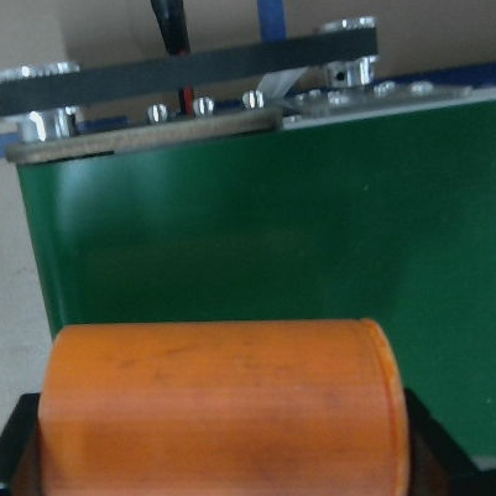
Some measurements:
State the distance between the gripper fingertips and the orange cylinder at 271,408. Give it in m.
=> 0.034 m in a straight line.
